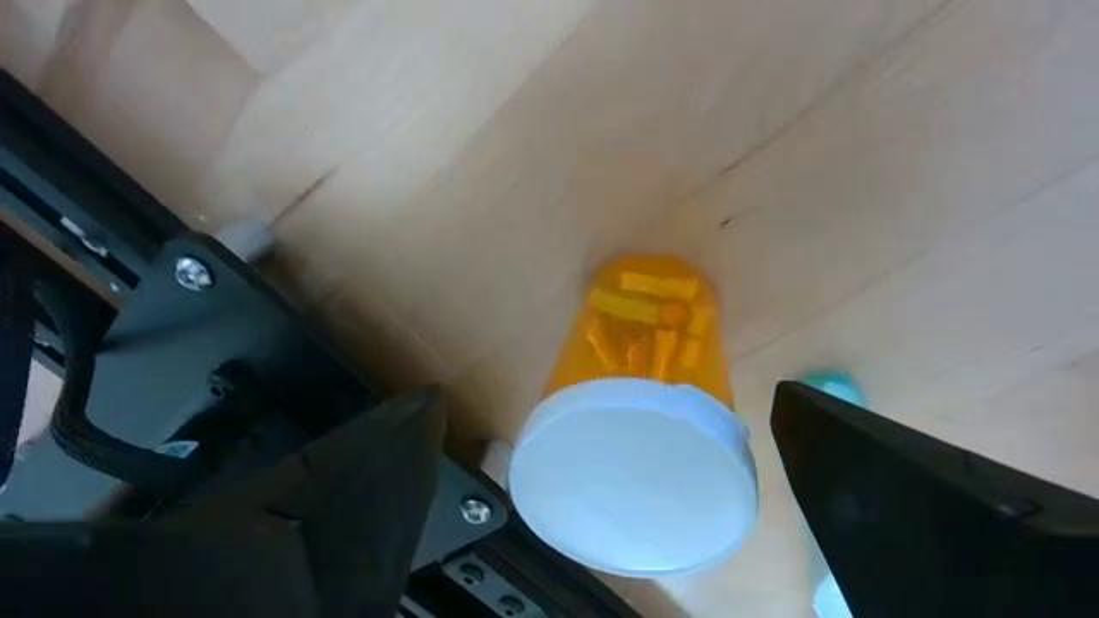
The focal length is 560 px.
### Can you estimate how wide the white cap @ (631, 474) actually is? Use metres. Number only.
0.046

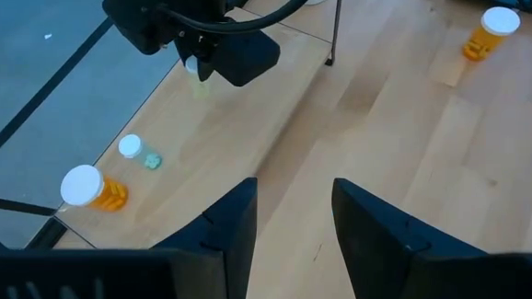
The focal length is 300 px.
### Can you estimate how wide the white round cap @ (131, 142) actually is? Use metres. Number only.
0.027

